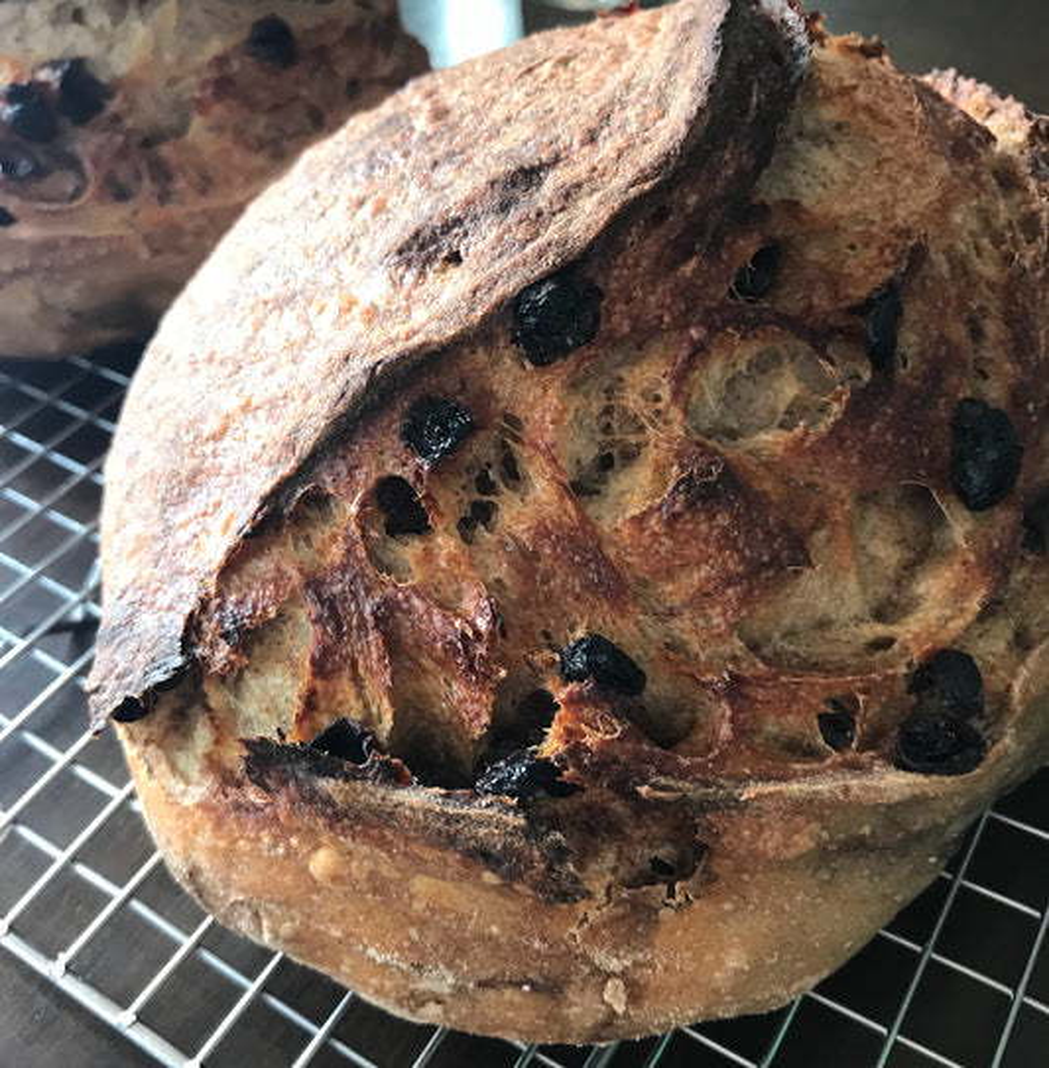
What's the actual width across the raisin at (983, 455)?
1.0 centimetres
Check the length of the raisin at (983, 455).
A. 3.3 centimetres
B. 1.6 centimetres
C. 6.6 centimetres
B.
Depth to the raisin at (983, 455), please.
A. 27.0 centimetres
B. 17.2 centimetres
A.
